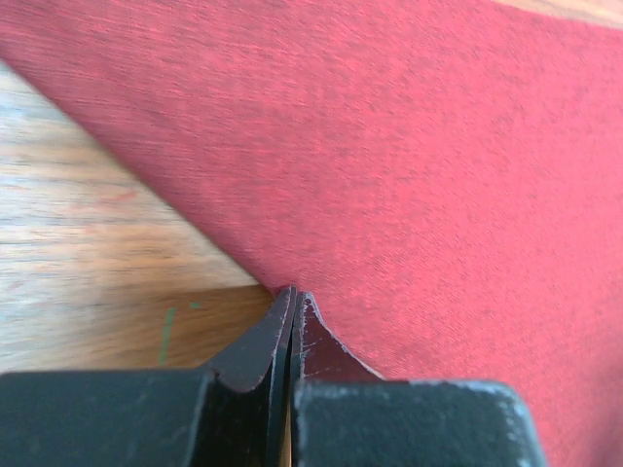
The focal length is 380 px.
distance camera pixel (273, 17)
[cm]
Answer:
13.2 centimetres
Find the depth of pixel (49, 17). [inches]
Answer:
4.1 inches
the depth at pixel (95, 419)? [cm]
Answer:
3.1 centimetres
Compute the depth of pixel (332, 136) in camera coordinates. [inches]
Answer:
5.9 inches
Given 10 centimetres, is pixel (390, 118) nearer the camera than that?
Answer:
no
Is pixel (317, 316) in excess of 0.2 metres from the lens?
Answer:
no
